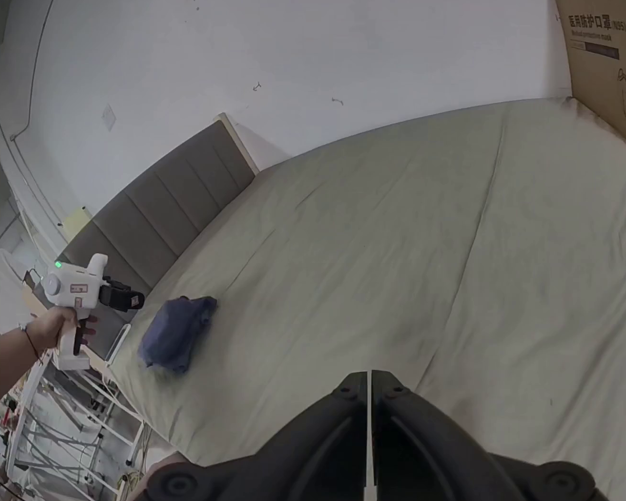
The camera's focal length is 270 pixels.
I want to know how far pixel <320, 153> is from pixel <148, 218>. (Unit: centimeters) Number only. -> 74.4
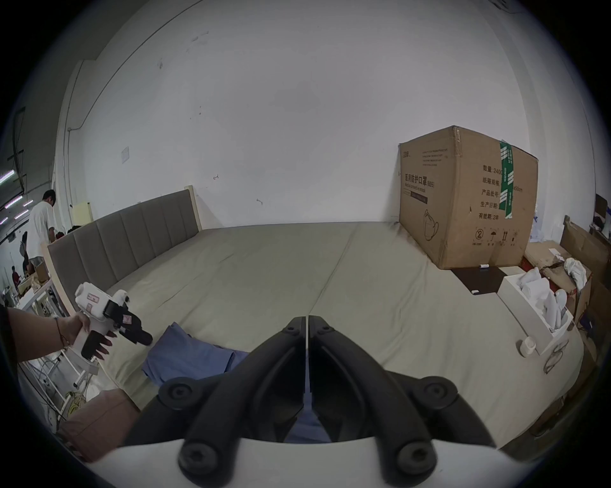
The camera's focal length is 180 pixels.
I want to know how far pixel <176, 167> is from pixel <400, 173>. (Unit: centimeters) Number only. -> 171.0
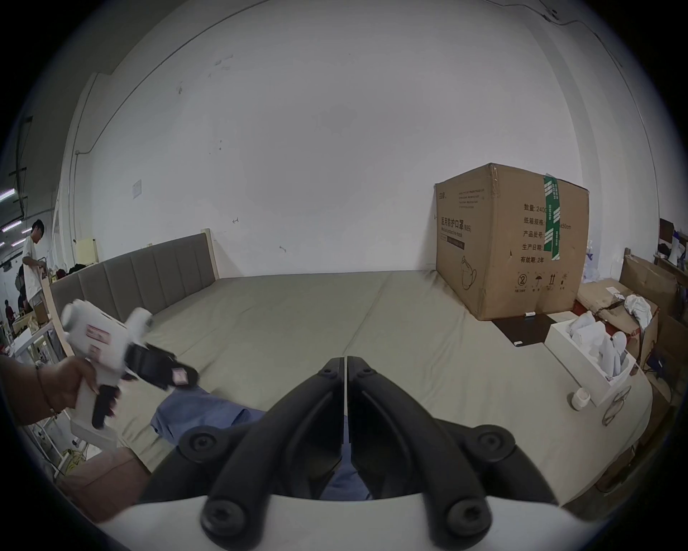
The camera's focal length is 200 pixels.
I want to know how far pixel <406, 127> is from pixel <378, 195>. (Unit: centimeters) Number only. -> 44.5
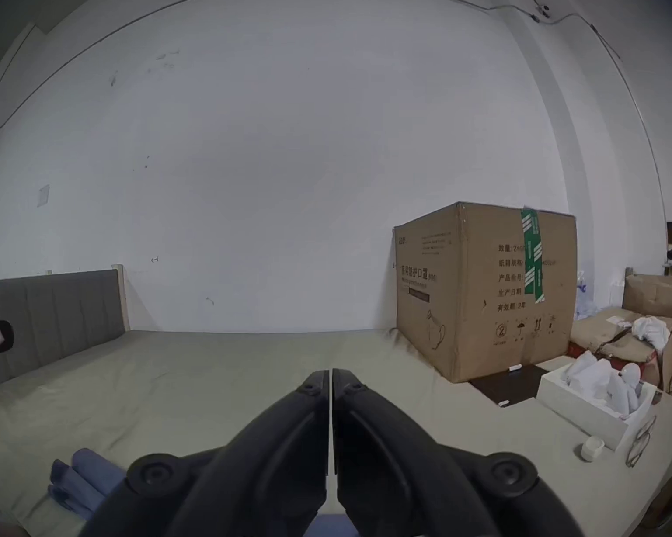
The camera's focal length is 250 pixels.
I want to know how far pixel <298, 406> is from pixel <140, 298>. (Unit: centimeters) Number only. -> 149.8
